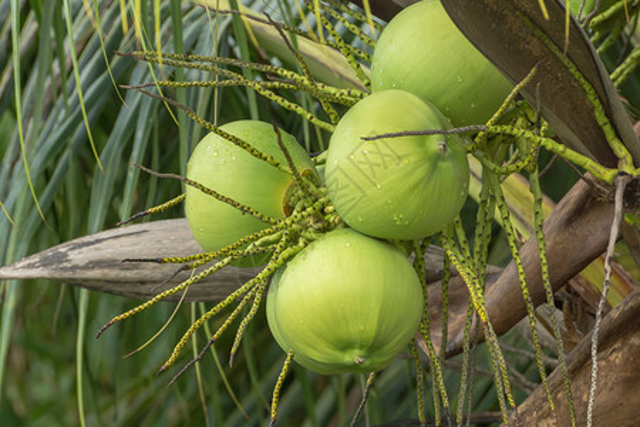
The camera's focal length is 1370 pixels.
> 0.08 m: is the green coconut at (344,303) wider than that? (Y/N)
Y
